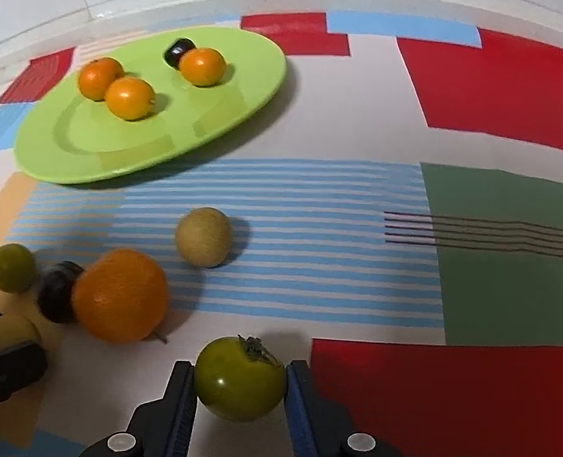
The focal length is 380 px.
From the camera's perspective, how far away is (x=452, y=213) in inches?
7.08

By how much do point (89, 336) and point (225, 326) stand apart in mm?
64

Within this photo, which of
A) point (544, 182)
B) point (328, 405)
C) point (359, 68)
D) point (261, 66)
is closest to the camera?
point (328, 405)

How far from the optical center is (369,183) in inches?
7.72

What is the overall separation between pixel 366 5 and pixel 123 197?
0.978 ft

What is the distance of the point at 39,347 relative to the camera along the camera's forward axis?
12.0 centimetres

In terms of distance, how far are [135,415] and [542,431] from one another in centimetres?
15.0

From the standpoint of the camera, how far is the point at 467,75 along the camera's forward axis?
0.272m

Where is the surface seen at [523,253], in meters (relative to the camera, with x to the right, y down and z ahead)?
(0.124, 0.009, 0.161)

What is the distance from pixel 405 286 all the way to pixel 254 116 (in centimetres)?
15.2

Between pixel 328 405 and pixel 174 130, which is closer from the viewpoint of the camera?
pixel 328 405

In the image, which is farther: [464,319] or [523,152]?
[523,152]

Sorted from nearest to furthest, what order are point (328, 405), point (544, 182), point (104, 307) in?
point (328, 405) < point (104, 307) < point (544, 182)

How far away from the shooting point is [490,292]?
14.9cm

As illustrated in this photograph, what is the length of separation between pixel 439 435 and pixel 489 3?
395 millimetres

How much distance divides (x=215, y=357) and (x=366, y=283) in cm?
7.8

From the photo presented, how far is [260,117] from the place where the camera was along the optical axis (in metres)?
0.243

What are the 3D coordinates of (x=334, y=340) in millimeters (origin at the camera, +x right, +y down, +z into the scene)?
(21, 44, 142)

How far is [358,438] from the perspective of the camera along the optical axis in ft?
0.244

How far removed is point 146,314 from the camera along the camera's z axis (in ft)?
0.419

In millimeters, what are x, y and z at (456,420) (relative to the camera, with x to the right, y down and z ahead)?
(68, 69, 116)

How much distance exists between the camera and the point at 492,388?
0.402 ft
